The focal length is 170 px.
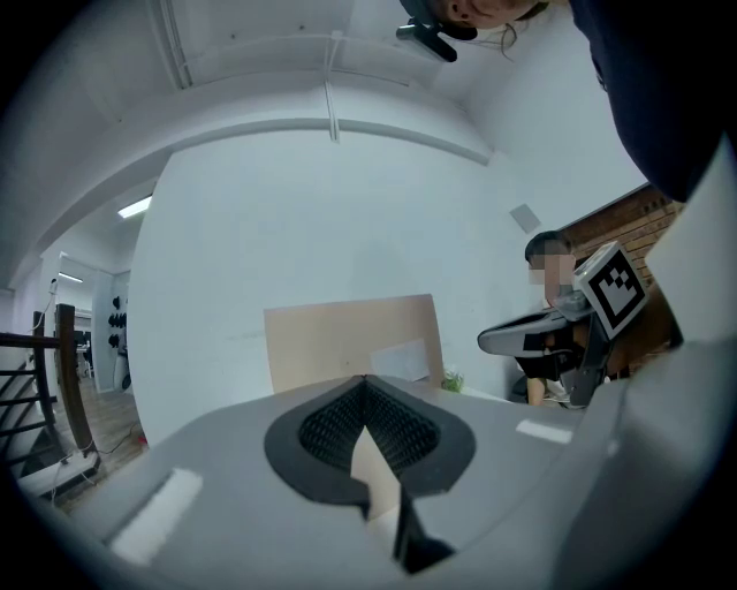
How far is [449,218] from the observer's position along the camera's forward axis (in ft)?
2.715

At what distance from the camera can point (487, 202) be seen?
38.38 inches

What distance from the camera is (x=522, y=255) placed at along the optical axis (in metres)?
0.955

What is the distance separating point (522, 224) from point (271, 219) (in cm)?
162.2

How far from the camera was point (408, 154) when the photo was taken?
0.876 m

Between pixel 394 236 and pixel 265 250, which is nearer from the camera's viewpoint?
pixel 265 250

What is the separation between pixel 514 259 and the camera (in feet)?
2.987

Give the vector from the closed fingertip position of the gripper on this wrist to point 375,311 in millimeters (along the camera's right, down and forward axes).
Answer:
(6, -27, 109)

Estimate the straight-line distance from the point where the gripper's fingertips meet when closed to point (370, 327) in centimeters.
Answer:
10.2

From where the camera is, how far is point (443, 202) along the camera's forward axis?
847mm

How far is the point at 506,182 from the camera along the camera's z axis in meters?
1.046

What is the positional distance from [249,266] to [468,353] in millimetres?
951

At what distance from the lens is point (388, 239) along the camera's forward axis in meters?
0.706

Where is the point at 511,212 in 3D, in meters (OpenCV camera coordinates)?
(1.092, -0.584, 1.001)

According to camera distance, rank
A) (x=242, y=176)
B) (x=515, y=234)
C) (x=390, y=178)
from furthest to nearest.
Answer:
(x=515, y=234) → (x=390, y=178) → (x=242, y=176)

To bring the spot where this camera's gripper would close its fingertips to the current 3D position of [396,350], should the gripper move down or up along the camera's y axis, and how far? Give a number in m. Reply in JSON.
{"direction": "down", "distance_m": 0.025}

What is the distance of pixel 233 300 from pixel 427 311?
609 millimetres

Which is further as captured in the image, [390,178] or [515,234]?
[515,234]

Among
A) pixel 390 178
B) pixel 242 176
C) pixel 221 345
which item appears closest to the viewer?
pixel 221 345

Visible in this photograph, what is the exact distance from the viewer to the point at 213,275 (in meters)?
0.511

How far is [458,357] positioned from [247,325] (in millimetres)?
830

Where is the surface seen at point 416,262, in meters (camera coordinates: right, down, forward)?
(0.217, -0.123, 0.714)

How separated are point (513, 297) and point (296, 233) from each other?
1.168 metres

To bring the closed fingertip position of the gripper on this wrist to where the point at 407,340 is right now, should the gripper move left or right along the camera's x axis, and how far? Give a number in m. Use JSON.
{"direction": "right", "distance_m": 0.049}

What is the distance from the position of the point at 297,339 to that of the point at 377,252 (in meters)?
0.554

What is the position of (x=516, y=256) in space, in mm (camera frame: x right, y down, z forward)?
(1005, -230, 929)

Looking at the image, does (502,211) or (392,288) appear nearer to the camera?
(392,288)
